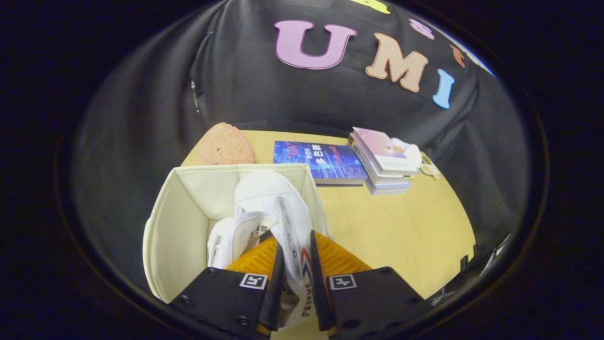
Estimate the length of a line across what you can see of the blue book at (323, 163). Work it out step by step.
Actual size ≈ 26.6 cm
Edge pixels: (272, 160), (363, 167)
Apparent size = √((363 − 272)² + (167 − 160)²) = 91 px
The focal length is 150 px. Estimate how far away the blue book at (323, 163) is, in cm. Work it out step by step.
Distance from the camera = focal length × actual size / apparent size = 150 × 26.6 / 91 = 43.8 cm
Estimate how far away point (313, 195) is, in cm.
19.3
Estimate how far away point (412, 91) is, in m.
0.53
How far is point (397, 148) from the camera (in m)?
0.48
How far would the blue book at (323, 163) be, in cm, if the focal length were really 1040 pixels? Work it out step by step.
Distance from the camera = focal length × actual size / apparent size = 1040 × 26.6 / 91 = 304.0 cm
